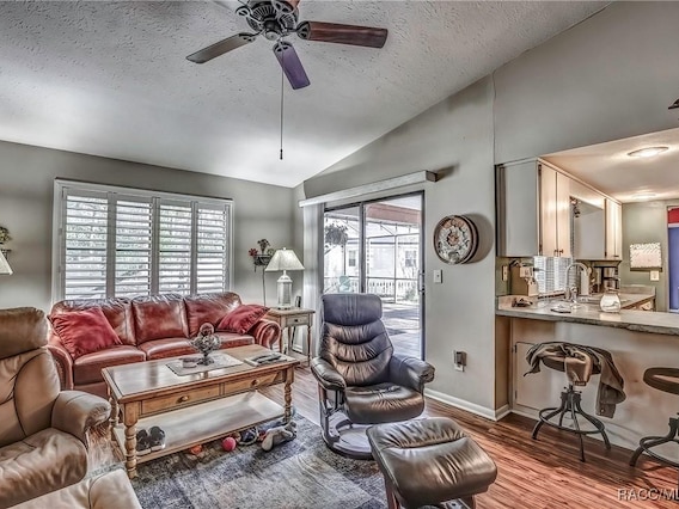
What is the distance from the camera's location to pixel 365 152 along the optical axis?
454cm

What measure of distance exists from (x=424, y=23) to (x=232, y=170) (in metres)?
3.13

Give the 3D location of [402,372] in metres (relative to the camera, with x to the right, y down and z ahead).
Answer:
(0.50, 0.94, 2.92)

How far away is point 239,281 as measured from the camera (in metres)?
5.21

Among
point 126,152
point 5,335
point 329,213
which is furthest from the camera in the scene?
point 329,213

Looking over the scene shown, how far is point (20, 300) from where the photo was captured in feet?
11.7

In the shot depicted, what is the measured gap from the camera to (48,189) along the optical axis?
3736 mm

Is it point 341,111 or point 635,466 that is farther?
point 341,111

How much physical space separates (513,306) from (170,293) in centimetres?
392

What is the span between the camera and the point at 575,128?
2971 millimetres

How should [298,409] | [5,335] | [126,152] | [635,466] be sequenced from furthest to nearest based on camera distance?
[126,152], [298,409], [635,466], [5,335]

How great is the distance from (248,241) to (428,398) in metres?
3.21

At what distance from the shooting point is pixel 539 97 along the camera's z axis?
3.18 metres

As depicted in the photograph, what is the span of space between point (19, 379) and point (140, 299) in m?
2.10

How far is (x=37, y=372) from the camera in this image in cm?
211

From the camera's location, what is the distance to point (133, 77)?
2841 mm

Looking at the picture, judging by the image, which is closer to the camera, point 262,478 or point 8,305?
point 262,478

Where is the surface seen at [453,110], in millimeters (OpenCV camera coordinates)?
(1133, -1437, 3662)

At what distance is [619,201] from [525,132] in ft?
8.88

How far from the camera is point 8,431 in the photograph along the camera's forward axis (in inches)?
75.6

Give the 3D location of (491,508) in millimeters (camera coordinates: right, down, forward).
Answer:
(867, 1452, 2105)

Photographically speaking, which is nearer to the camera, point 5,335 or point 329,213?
point 5,335

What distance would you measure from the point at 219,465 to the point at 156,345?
172 centimetres
